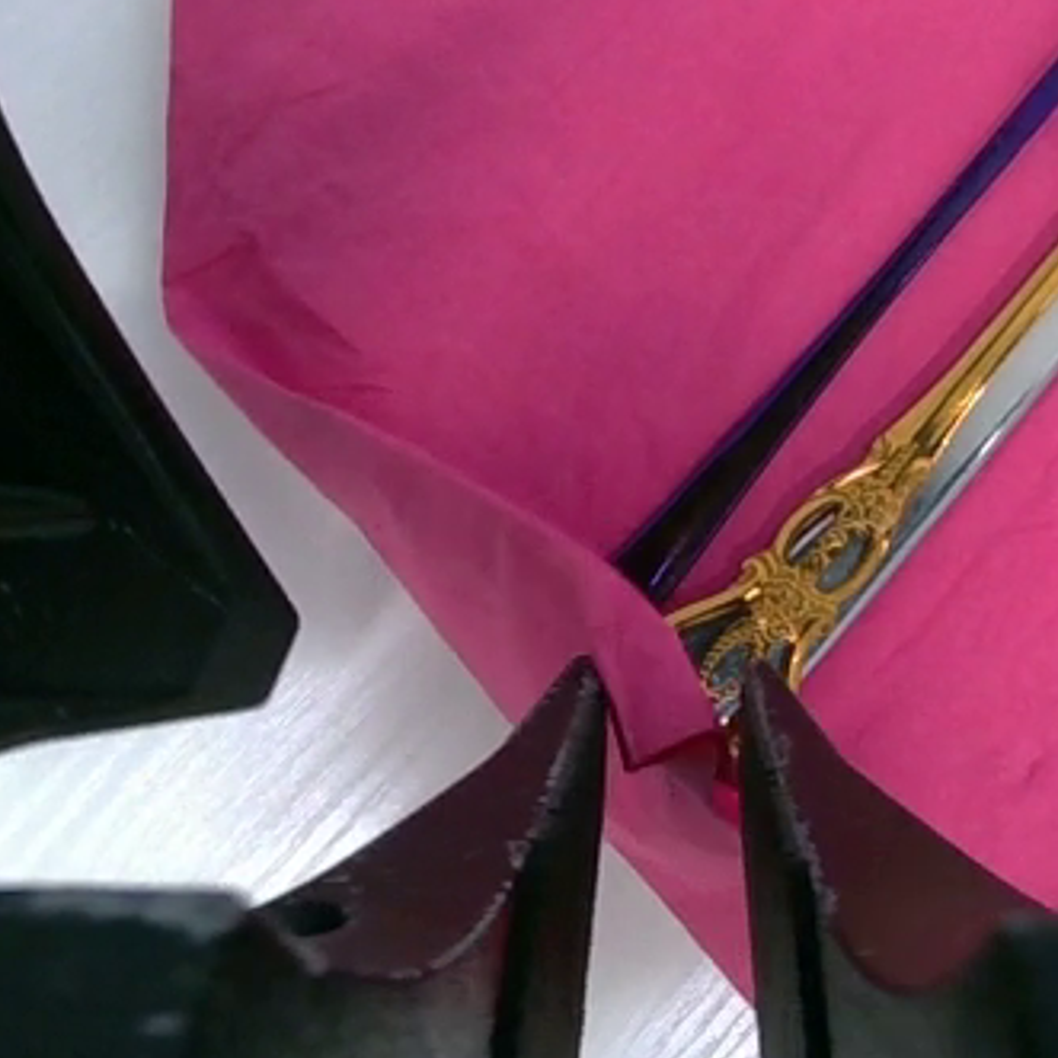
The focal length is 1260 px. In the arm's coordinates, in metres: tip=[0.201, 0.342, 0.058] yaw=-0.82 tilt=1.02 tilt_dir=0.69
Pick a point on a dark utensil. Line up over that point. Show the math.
Dark utensil: at (663, 551)
Where the gripper would land: (668, 699)
Error right in the image: about 0.003 m
Error up in the image: about 0.023 m
Image right, in the arm's axes = (cos(yaw), sin(yaw)) = (cos(-0.82), sin(-0.82)) = (0.682, -0.731)
Image up, in the arm's axes = (-sin(yaw), cos(yaw)) = (0.731, 0.682)
Move = error right * image right + error up * image up = 0.003 * (0.682, -0.731) + 0.023 * (0.731, 0.682) = (0.019, 0.013) m
New position = tip + move = (0.201, 0.342) + (0.019, 0.013) = (0.220, 0.355) m
Distance to move = sqrt(0.019^2 + 0.013^2) = 0.023 m
Lined up before the move (within 0.02 m)? 0.023 >= 0.02, so no
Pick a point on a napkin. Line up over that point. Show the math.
Napkin: at (564, 100)
Where the gripper would land: (668, 699)
Error right in the image: about -0.015 m
Error up in the image: about 0.094 m
Image right, in the arm's axes = (cos(yaw), sin(yaw)) = (cos(-0.82), sin(-0.82)) = (0.682, -0.731)
Image up, in the arm's axes = (-sin(yaw), cos(yaw)) = (0.731, 0.682)
Move = error right * image right + error up * image up = -0.015 * (0.682, -0.731) + 0.094 * (0.731, 0.682) = (0.058, 0.075) m
New position = tip + move = (0.201, 0.342) + (0.058, 0.075) = (0.259, 0.417) m
Distance to move = sqrt(0.058^2 + 0.075^2) = 0.095 m
Lined up before the move (within 0.02 m)? 0.095 >= 0.02, so no
